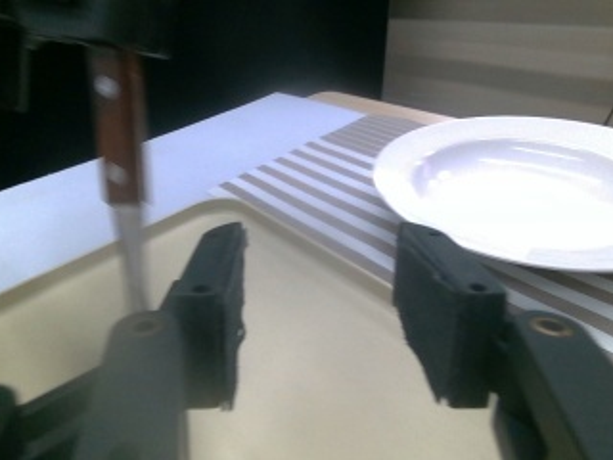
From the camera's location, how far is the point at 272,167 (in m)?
0.413

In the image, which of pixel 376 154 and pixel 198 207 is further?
pixel 376 154

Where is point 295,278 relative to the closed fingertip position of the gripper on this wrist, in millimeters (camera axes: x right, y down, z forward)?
(-9, 23, 158)

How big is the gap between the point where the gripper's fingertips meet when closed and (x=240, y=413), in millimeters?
119

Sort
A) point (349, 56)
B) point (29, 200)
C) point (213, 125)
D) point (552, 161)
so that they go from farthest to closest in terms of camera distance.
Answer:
1. point (349, 56)
2. point (213, 125)
3. point (29, 200)
4. point (552, 161)

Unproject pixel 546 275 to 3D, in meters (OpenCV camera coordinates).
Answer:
(0.146, 0.027, 0.261)

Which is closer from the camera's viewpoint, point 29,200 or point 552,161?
point 552,161

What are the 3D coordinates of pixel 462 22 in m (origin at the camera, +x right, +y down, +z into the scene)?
(0.506, -0.678, 1.379)

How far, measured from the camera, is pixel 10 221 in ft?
1.175

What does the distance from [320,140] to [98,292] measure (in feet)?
0.914

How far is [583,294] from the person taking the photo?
0.246 meters

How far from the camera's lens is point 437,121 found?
1.650 ft

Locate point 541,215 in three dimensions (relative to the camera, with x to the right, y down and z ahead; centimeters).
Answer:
(16.5, -1.0, 30.2)

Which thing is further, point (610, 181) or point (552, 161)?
point (552, 161)

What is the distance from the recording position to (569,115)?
4.266 feet

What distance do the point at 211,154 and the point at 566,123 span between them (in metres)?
0.334

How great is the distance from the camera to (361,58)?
1223 millimetres

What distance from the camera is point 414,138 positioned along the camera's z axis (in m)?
0.364

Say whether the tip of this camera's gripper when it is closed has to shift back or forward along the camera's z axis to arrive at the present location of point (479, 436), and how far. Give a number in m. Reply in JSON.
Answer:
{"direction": "forward", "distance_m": 0.067}

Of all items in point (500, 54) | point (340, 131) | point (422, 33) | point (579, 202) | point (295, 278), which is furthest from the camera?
point (422, 33)

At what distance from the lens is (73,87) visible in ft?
2.175

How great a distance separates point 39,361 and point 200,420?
10.9 cm

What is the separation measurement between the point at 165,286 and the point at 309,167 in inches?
7.55

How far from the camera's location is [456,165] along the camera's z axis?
1.176 ft

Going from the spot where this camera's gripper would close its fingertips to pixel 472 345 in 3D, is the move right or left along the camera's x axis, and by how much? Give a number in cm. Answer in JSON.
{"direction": "right", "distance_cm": 2.5}

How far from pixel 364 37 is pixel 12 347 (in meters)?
1.202

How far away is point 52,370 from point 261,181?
233 mm
